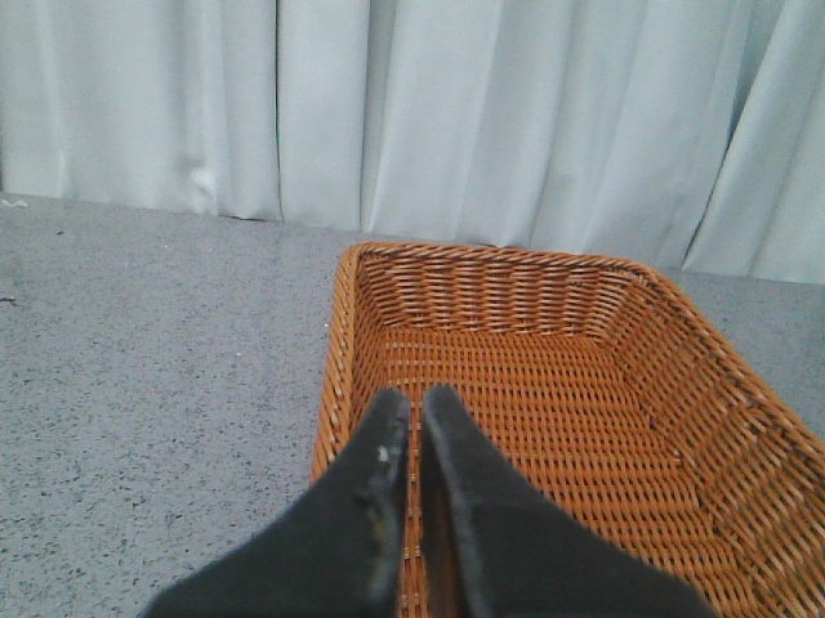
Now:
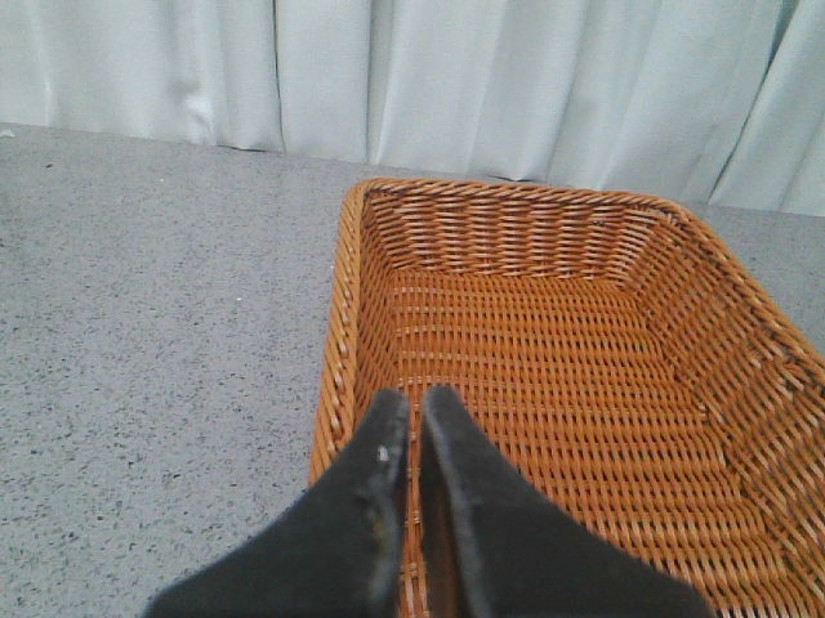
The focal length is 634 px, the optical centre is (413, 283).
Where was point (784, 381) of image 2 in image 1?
[748, 425]
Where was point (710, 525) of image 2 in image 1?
[685, 561]
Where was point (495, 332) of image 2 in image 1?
[481, 384]
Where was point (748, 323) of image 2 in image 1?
[714, 373]
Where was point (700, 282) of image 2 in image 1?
[671, 337]
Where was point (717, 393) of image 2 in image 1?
[689, 439]
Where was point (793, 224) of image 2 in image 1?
[761, 289]
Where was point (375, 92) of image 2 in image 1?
[368, 166]
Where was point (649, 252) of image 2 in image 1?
[623, 311]
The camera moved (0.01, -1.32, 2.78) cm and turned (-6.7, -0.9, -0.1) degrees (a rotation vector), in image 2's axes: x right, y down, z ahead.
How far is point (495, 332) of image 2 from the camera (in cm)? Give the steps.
Match in image 1: (481, 384)
Lens distortion: small
Without the rotation = (481, 384) rotated by (6.7, 0.9, 0.1) degrees = (490, 309)
Disparity in y = 309 - 332 = -23 px
Pixels from centre = 309 - 283 = 26 px
Depth = (focal length × move down - pixels from centre × move ahead) / disparity = (634 × (-1.32) - 26 × 2.78) / (-23) = (-836.88 - 72.28) / (-23) = -909.16 / (-23) = 39.5 cm
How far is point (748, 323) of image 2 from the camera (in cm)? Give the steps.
Match in image 1: (714, 373)
Lens distortion: small
Without the rotation = (714, 373) rotated by (6.7, 0.9, 0.1) degrees = (723, 299)
Disparity in x = 723 - 748 = -25 px
Pixels from centre = 723 - 413 = 310 px
Depth = (focal length × move right - pixels from centre × move ahead) / disparity = (634 × 0.01 - 310 × 2.78) / (-25) = (6.34 - 861.8) / (-25) = -855.46 / (-25) = 34.2 cm
